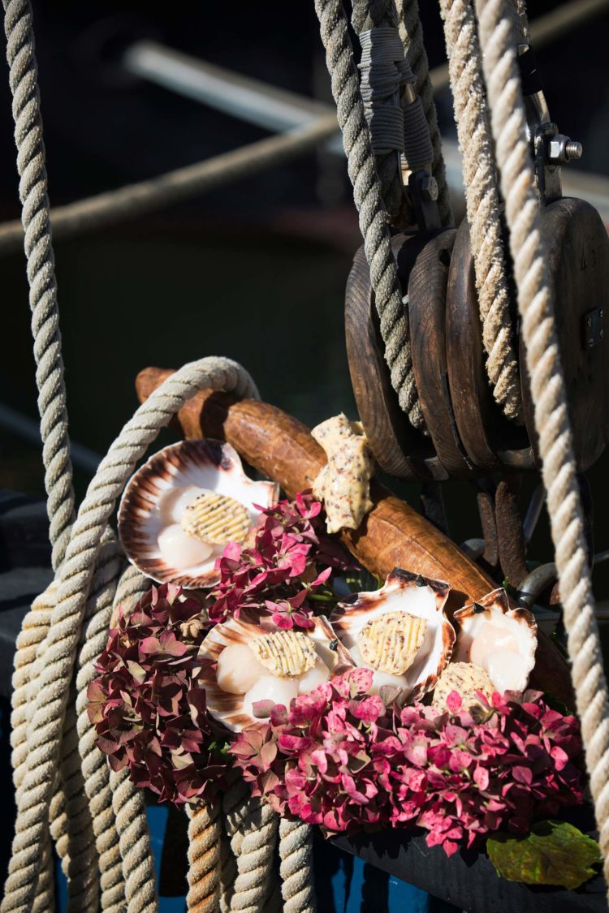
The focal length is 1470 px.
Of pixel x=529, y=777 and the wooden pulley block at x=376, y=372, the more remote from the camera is the wooden pulley block at x=376, y=372.
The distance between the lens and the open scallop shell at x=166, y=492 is 1.160 meters.
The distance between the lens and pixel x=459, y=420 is 1.040 meters.
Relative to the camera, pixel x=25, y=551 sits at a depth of 1.398 meters.
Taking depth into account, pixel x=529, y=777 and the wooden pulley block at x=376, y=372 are 0.315 meters apart.
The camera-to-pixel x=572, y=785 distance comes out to 0.937 meters.
